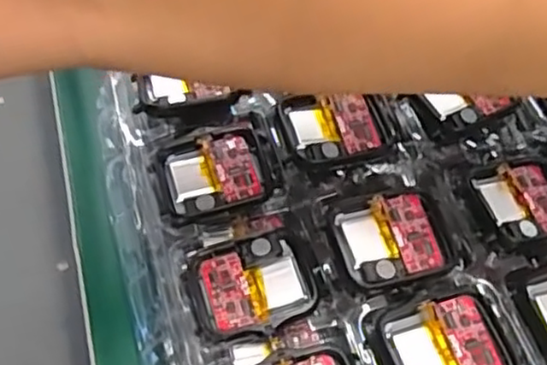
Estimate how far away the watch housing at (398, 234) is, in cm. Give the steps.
Edge pixels: (341, 255), (435, 223)
Real span ~ 3.7 cm
Span in pixels = sqrt((435 - 341)**2 + (255 - 223)**2) = 99 px
Focal length ~ 680 px
Distance = focal length * real span / span in pixels = 680 * 3.7 / 99 = 25.4 cm
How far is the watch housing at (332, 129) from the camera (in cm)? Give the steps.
Edge pixels: (277, 126), (385, 127)
Real span ~ 4.4 cm
Span in pixels = sqrt((385 - 277)**2 + (127 - 126)**2) = 108 px
Distance = focal length * real span / span in pixels = 680 * 4.4 / 108 = 27.7 cm
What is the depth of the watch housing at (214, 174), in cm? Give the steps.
Edge pixels: (159, 188), (268, 156)
Real span ~ 4.6 cm
Span in pixels = sqrt((268 - 159)**2 + (188 - 156)**2) = 114 px
Distance = focal length * real span / span in pixels = 680 * 4.6 / 114 = 27.4 cm
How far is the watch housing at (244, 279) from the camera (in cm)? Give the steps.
Edge pixels: (193, 302), (310, 269)
Real span ~ 4.4 cm
Span in pixels = sqrt((310 - 193)**2 + (302 - 269)**2) = 122 px
Distance = focal length * real span / span in pixels = 680 * 4.4 / 122 = 24.5 cm
